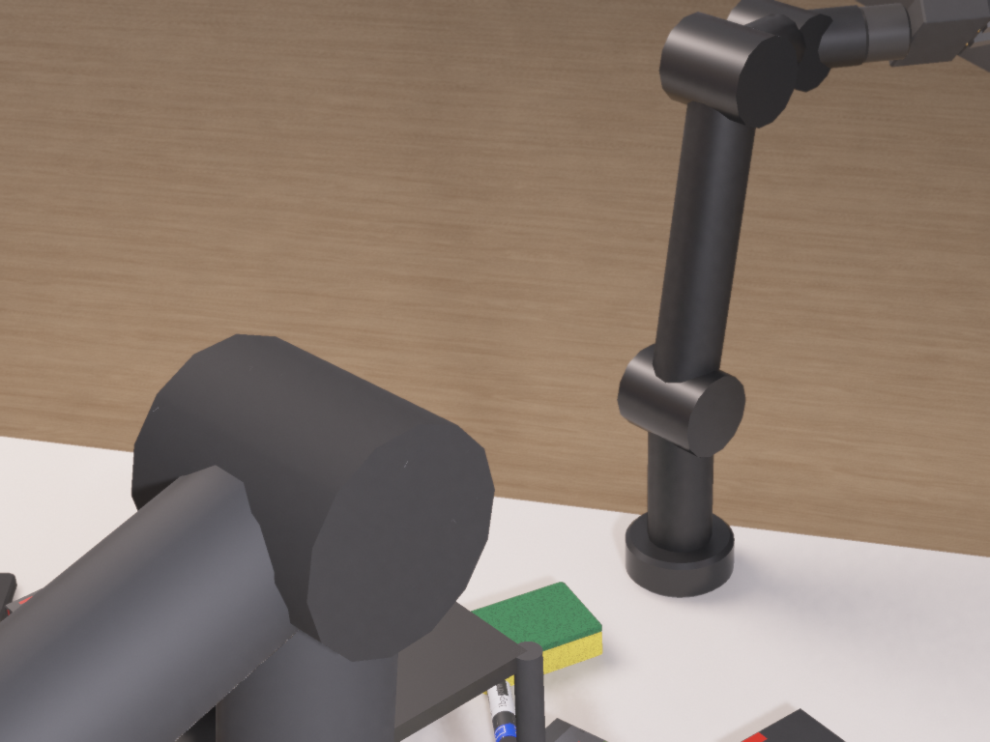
Tell me whether the spot at pixel (68, 329) is closer to the camera than the battery near (503, 712). Return a boolean. -> false
How far is the battery near (503, 712) from the spot at pixel (142, 103) in metres? A rough figure will do. Tell me briefly. -> About 3.5 m apart.
camera to the spot at pixel (142, 103) distance pls
Use metres. A rough figure will do. Tell me briefly. -> Roughly 4.7 m from the viewpoint.
